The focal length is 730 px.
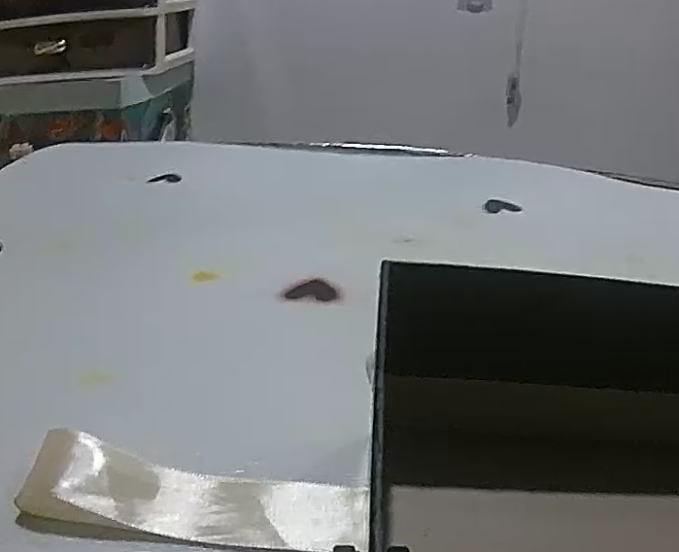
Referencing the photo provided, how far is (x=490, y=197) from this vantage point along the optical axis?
20.91 inches

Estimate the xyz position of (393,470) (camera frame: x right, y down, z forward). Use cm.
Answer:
(1.9, 6.7, 24.2)

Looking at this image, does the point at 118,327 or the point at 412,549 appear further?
the point at 118,327

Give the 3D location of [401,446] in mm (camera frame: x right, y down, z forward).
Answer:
(22, 61, 254)

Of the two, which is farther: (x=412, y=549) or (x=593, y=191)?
(x=593, y=191)

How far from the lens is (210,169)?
0.57 metres

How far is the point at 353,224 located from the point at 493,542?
0.28 m

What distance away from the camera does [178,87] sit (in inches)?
46.23

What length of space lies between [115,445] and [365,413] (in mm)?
97

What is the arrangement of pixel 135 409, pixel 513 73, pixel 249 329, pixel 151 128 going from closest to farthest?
pixel 135 409 → pixel 249 329 → pixel 151 128 → pixel 513 73

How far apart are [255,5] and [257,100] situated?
171 mm

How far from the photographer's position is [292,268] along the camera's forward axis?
404 mm

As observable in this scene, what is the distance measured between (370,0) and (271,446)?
105.5cm

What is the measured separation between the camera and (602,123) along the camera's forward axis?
1187mm

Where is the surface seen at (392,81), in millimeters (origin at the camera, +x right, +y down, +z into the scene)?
(88, -336, 1215)

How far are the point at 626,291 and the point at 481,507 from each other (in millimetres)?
87

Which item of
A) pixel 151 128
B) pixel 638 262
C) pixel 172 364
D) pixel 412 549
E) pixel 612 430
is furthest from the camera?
pixel 151 128

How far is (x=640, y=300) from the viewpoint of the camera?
0.23m

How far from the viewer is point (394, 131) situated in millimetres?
1247

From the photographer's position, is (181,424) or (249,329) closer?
(181,424)

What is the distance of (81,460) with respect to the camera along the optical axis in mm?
247

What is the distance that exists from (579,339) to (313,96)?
1.07m

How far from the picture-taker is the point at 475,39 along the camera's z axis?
3.839ft
